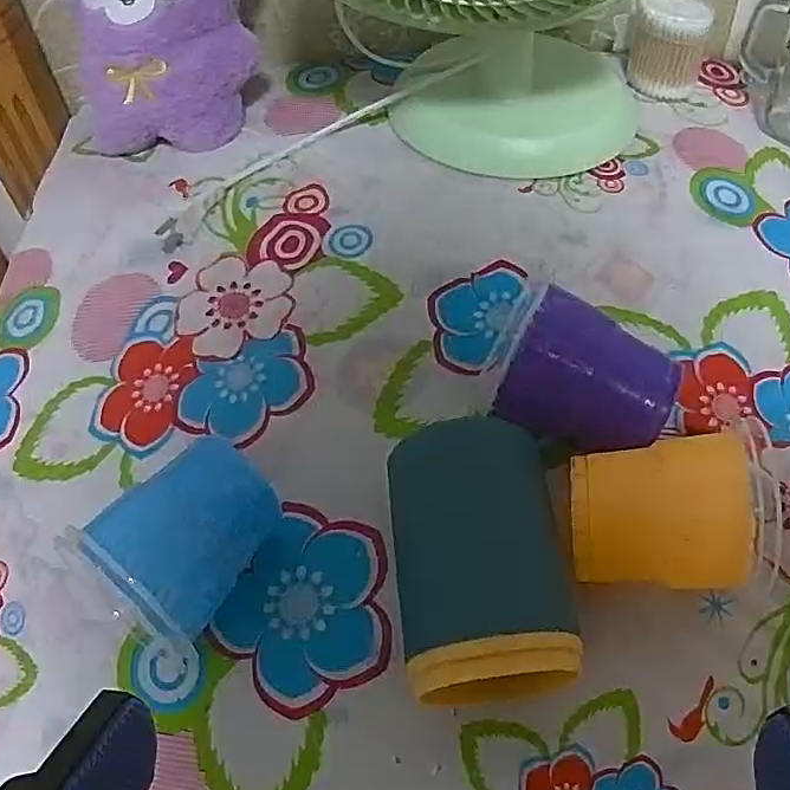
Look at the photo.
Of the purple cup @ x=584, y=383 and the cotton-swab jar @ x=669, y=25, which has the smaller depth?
The purple cup.
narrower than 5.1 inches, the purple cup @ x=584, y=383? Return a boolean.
True
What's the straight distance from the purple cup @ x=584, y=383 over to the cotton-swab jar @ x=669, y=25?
0.325 metres.
